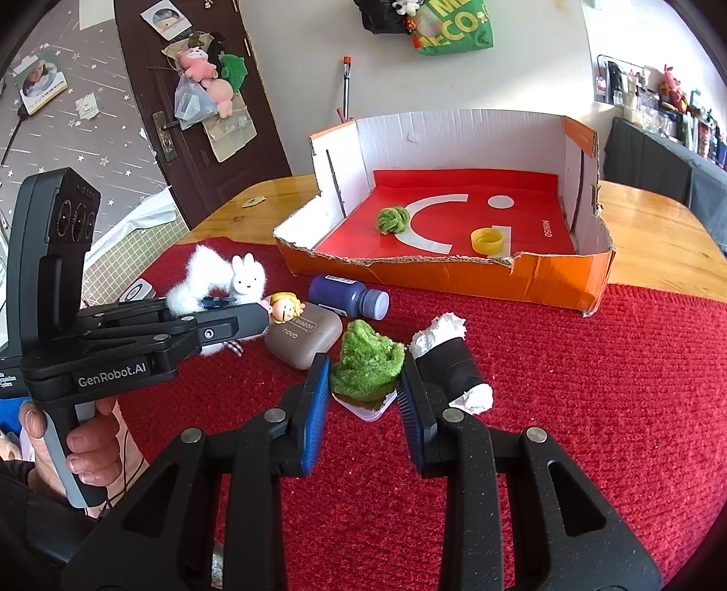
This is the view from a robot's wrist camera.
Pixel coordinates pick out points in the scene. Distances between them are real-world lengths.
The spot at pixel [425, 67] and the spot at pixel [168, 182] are one hundred twenty-six centimetres apart.
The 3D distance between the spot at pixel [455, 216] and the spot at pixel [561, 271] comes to seventeen centimetres.
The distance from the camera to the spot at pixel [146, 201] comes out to eighty-six centimetres.
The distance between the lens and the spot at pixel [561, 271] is fourteen centimetres.
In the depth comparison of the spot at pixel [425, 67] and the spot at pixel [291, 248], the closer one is the spot at pixel [291, 248].
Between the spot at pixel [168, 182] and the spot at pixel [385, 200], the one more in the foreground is the spot at pixel [385, 200].
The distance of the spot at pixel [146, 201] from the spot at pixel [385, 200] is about one hundred eight centimetres.
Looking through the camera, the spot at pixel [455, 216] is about twenty-nine centimetres away.
